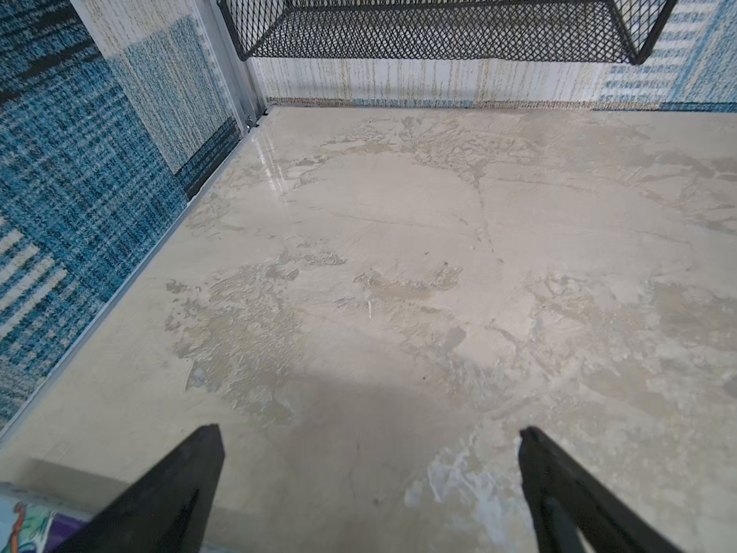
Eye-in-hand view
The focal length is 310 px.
Determine whether pixel <327, 431> is positioned at a distance of less than 40 centimeters from the camera. True or false?
Answer: true
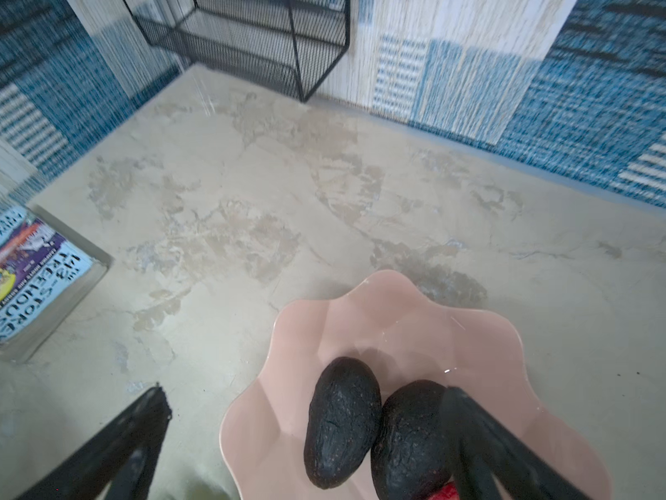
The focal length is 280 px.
Determine whether pixel <552, 322> is positioned at a distance of less than 25 centimeters from the camera. True or false?
Answer: false
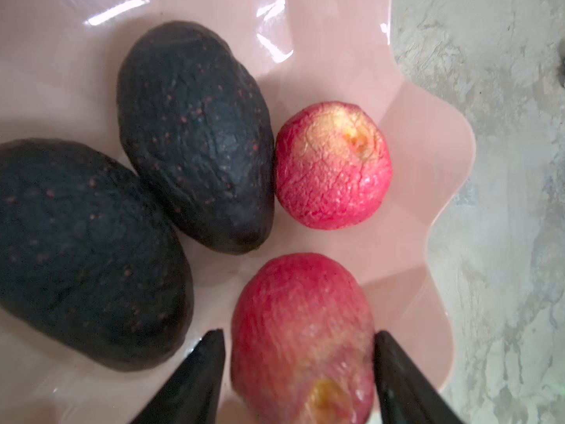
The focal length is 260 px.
Determine whether pixel <293, 421> is positioned at a distance of less than 10 centimeters from the camera. True or false?
Answer: true
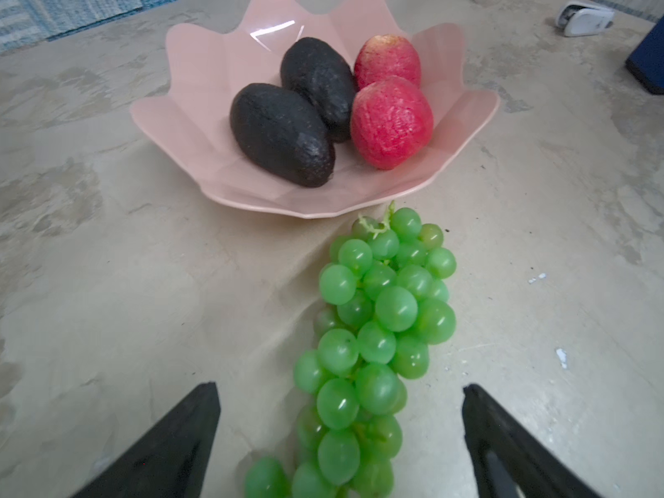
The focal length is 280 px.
Determine whether pixel <282, 366> is positioned at a distance of less than 10 centimeters from the camera. True or false?
Answer: false
